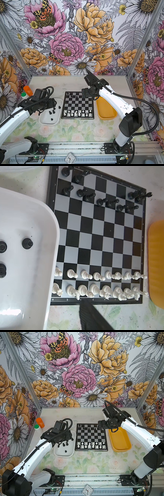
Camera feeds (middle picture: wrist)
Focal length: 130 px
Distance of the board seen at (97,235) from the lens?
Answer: Approx. 31.4 centimeters.
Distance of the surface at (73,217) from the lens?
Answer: Approx. 27.6 centimeters.
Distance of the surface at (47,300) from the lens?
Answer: Approx. 19.2 centimeters.
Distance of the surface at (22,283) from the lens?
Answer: Approx. 22.4 centimeters.
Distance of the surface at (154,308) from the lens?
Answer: Approx. 46.0 centimeters.
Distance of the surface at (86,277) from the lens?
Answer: Approx. 28.7 centimeters.
